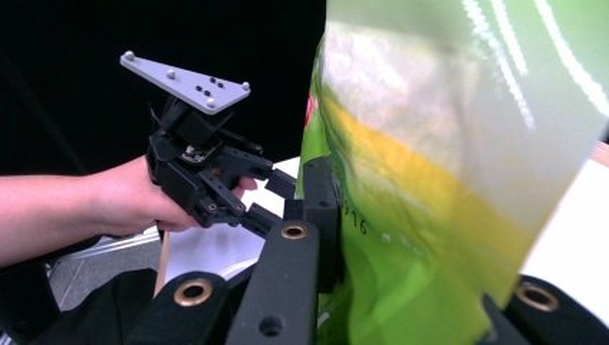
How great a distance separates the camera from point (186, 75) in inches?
9.04

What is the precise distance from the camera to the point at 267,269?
0.199 feet

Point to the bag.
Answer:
(447, 178)

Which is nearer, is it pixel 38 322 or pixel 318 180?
pixel 318 180

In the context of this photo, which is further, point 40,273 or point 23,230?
point 40,273

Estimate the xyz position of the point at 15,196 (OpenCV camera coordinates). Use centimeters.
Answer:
(-24.1, 2.0, 25.9)

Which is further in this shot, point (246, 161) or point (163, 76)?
point (246, 161)

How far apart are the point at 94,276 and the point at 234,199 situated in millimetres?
1149

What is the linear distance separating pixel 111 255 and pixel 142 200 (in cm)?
112.7

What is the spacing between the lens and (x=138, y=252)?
1160 millimetres

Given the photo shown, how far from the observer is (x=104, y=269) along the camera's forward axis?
111.4 cm

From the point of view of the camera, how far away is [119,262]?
113.0cm

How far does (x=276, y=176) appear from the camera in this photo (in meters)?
0.293

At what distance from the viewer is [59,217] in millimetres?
261

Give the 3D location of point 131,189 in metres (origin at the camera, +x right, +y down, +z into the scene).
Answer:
(-0.138, 0.013, 0.248)

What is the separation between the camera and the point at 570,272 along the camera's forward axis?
26.1cm

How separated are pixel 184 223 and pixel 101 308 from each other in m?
0.183

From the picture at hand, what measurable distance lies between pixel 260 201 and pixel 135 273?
0.596 feet
